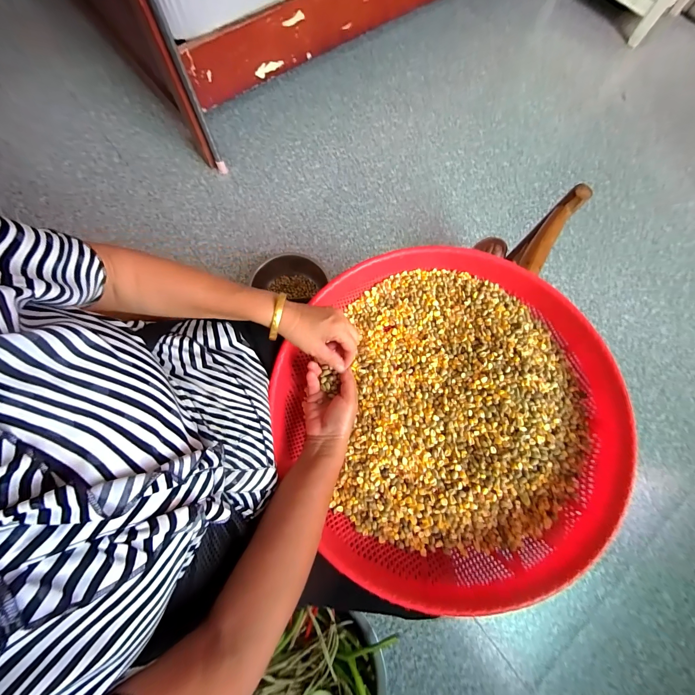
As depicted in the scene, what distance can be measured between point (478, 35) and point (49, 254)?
161.4 cm

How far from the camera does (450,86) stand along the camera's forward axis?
1086 mm

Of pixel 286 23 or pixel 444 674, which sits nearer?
pixel 444 674

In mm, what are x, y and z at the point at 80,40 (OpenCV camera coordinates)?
(-1006, -1156, 1116)

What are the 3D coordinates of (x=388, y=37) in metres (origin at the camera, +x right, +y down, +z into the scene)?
(0.152, -1.156, 1.105)

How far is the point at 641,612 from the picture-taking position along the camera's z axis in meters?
0.67

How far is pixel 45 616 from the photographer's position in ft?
0.49

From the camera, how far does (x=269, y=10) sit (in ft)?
2.48

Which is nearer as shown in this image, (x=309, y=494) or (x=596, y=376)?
(x=309, y=494)

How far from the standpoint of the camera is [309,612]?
633mm

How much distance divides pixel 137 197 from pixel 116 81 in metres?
0.53

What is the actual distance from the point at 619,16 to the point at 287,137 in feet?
4.54

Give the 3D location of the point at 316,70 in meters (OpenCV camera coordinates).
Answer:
(-0.114, -1.008, 1.077)

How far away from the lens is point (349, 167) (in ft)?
3.26

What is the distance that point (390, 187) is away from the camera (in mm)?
980

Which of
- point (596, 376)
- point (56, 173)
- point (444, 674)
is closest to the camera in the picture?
point (596, 376)

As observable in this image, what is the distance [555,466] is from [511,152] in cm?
107.6

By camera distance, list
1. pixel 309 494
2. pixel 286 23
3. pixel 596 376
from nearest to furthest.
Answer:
pixel 309 494, pixel 596 376, pixel 286 23

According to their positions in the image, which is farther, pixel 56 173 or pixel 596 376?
pixel 56 173

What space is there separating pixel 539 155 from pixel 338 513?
1264 millimetres

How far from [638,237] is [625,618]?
1.04 m

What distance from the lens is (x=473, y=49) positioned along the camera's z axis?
1120mm

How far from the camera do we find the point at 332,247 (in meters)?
0.92
